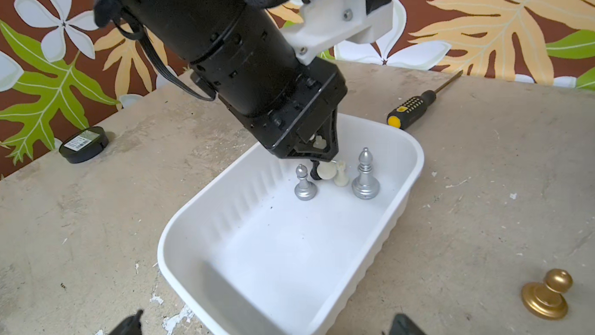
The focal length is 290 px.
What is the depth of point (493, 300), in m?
0.23
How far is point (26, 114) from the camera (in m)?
0.58
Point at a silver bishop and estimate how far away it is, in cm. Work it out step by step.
Pixel: (365, 177)
Edges: (358, 158), (369, 199)
Size in pixels = √((369 - 358)² + (199 - 158)²) = 42 px
Actual size ≈ 4.6 cm
Distance from the camera = focal length · actual size / size in pixels = 290 · 4.6 / 42 = 31.8 cm
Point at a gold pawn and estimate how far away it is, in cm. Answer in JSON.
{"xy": [547, 295], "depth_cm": 20.7}
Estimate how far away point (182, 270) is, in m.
0.27
